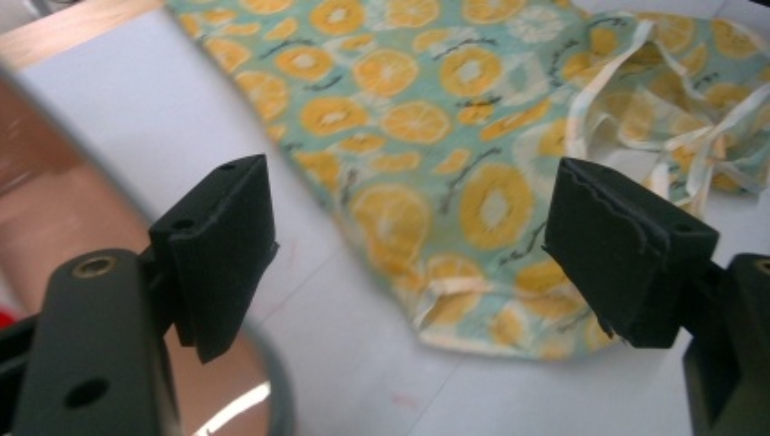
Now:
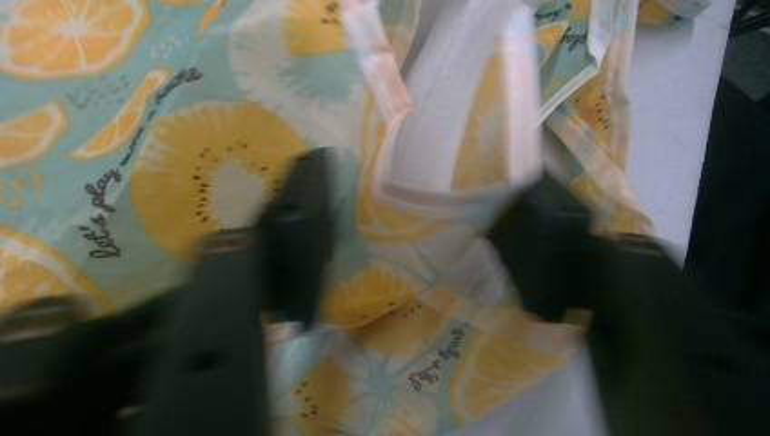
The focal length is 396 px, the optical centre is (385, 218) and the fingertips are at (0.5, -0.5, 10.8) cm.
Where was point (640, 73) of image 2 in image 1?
[717, 216]
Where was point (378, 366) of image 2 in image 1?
[538, 320]
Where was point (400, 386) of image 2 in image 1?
[550, 332]
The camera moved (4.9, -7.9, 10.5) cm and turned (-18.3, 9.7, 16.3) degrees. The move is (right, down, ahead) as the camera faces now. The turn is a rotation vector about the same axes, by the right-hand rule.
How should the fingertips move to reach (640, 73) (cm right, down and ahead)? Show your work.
Match in image 1: (717, 216)
Lens distortion: small
With the camera's turn undone = (717, 216) rotated by (18.3, -9.7, -16.3) degrees = (609, 10)
Shift in y = 10 − 73 = -63 px
Pixels from centre = 10 − 218 = -208 px
Depth = (focal length × move down − pixels from centre × move ahead) ÷ shift = (396 × (-7.9) − (-208) × 10.5) ÷ (-63) = (-3128.4 − (-2184)) ÷ (-63) = -944.4 ÷ (-63) = 15.0 cm
Right of the camera = (x − centre x) × depth ÷ focal length = (640 − 385) × 15.0 ÷ 396 = 9.7 cm
Down from the camera = (y − centre y) × depth ÷ focal length = (73 − 218) × 15.0 ÷ 396 = -5.5 cm
From the fingertips = (right, down, depth) − fingertips = (9.7, -5.5, 15.0) − (0.5, -0.5, 10.8) = (9.2, -5.0, 4.2) cm
If I closed now, would that point be between the fingertips? no
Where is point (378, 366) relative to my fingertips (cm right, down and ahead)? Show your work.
Match in image 1: (538, 320)
Lens distortion: small
With the camera's turn undone = (538, 320) rotated by (18.3, -9.7, -16.3) degrees = (467, 156)
Shift in y = 156 − 366 = -210 px
Pixels from centre = 156 − 218 = -62 px
Depth = (focal length × move down − pixels from centre × move ahead) ÷ shift = (396 × (-7.9) − (-62) × 10.5) ÷ (-210) = (-3128.4 − (-651)) ÷ (-210) = -2477.4 ÷ (-210) = 11.8 cm
Right of the camera = (x − centre x) × depth ÷ focal length = (378 − 385) × 11.8 ÷ 396 = -0.2 cm
Down from the camera = (y − centre y) × depth ÷ focal length = (366 − 218) × 11.8 ÷ 396 = 4.4 cm
From the fingertips = (right, down, depth) − fingertips = (-0.2, 4.4, 11.8) − (0.5, -0.5, 10.8) = (-0.7, 4.9, 1.0) cm
If I closed now, would that point be between the fingertips? no
